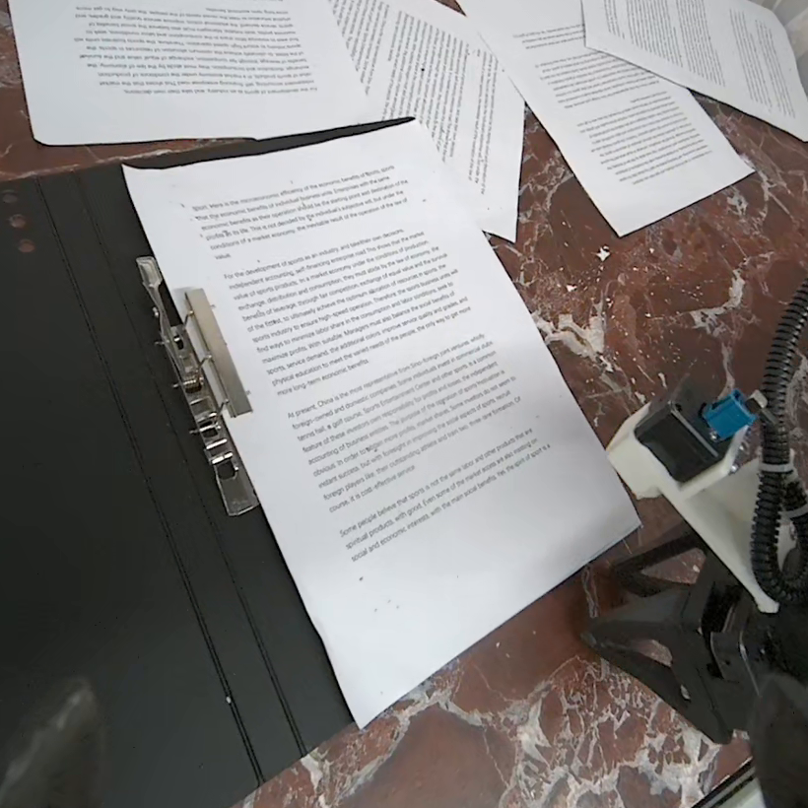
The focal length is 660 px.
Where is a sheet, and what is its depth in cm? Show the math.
Position in the image: (418, 445)
Opposite edges: (291, 149), (498, 624)
Size in the image = √((498 - 291)² + (624 - 149)²) = 518 px
Physical size ≈ 29.6 cm
Depth = focal length × physical size / size in the image = 660 × 29.6 / 518 = 37.7 cm
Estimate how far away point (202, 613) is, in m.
0.303
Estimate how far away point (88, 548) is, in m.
0.297
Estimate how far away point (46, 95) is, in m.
0.386
